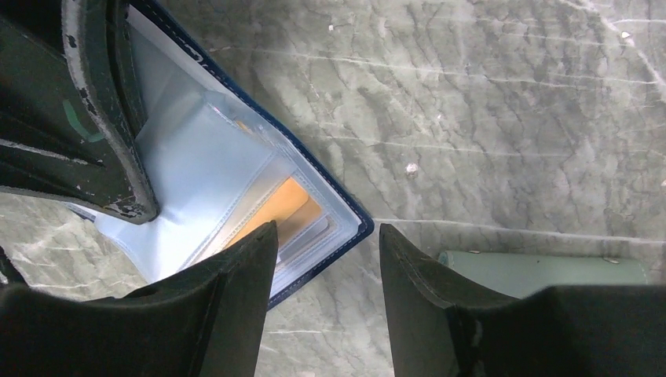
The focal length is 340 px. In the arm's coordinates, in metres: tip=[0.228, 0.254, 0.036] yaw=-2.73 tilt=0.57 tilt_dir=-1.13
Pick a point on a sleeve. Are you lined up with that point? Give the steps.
Sleeve: pixel (284, 203)
Where the gripper would land: (328, 213)
Error right in the image ≈ -0.019 m
Error up in the image ≈ 0.008 m
Image right, in the arm's axes = (cos(yaw), sin(yaw)) = (cos(-2.73), sin(-2.73)) = (-0.916, -0.400)
Image up, in the arm's axes = (-sin(yaw), cos(yaw)) = (0.400, -0.916)
Move = error right * image right + error up * image up = -0.019 * (-0.916, -0.400) + 0.008 * (0.400, -0.916) = (0.021, 0.000) m
New position = tip + move = (0.228, 0.254) + (0.021, 0.000) = (0.249, 0.254) m
Distance to move = sqrt(0.021^2 + 0.000^2) = 0.021 m
Lined up (within 0.02 m)? 0.021 >= 0.02, so no
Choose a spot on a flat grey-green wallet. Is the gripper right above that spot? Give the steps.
Flat grey-green wallet: pixel (542, 271)
Where the gripper would land: (328, 213)
Error right in the image ≈ 0.107 m
Error up in the image ≈ -0.028 m
Image right, in the arm's axes = (cos(yaw), sin(yaw)) = (cos(-2.73), sin(-2.73)) = (-0.916, -0.400)
Image up, in the arm's axes = (-sin(yaw), cos(yaw)) = (0.400, -0.916)
Move = error right * image right + error up * image up = 0.107 * (-0.916, -0.400) + (-0.028) * (0.400, -0.916) = (-0.109, -0.017) m
New position = tip + move = (0.228, 0.254) + (-0.109, -0.017) = (0.119, 0.237) m
Distance to move = sqrt((-0.109)^2 + (-0.017)^2) = 0.110 m
Lined up (within 0.02 m)? 0.110 >= 0.02, so no
